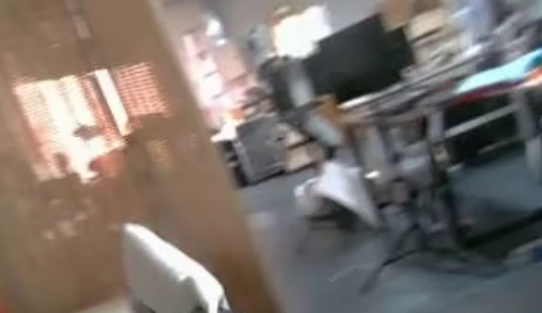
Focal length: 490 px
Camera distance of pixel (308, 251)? Roughly 3.47 m
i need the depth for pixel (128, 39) Roughly 1.13 m
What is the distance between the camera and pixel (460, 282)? Roughly 2.33 m
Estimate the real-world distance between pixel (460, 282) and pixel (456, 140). Roughly 2.03 m
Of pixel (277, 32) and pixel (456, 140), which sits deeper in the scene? Pixel (277, 32)
